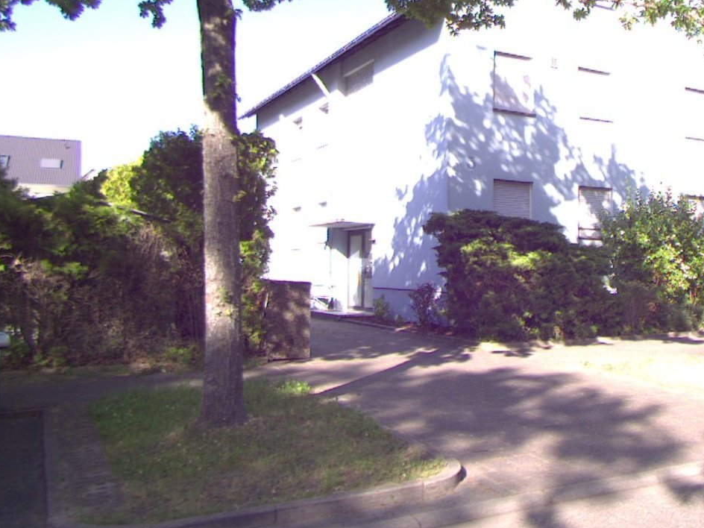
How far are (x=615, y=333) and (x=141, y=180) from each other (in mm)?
8877

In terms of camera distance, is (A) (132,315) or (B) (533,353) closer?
(A) (132,315)

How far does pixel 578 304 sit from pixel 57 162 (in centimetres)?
5004

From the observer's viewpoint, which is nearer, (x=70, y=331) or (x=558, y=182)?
(x=70, y=331)

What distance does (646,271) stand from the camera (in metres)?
15.4

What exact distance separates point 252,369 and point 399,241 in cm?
767

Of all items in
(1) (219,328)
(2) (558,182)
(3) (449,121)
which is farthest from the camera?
(2) (558,182)

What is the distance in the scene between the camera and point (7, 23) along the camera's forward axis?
8895 millimetres

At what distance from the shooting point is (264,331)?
10964mm

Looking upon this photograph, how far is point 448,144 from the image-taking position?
15.3m

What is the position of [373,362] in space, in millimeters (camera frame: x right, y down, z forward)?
(334, 1348, 10598)

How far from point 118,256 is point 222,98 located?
454 cm

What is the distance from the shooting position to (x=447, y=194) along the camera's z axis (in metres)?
15.4

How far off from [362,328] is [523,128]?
220 inches

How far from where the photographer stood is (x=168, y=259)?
10663mm

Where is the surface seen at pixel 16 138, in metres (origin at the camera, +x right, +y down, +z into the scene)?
(-24.26, -8.93, 57.93)

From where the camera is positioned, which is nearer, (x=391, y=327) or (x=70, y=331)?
(x=70, y=331)

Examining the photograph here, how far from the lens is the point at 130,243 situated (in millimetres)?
10582

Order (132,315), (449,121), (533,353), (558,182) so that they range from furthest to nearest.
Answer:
(558,182), (449,121), (533,353), (132,315)

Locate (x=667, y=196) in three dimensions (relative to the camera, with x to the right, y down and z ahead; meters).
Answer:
(7.19, -1.47, 15.86)

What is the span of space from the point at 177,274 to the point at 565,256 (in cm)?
688

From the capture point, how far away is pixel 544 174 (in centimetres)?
1638

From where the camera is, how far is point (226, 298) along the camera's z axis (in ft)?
21.6
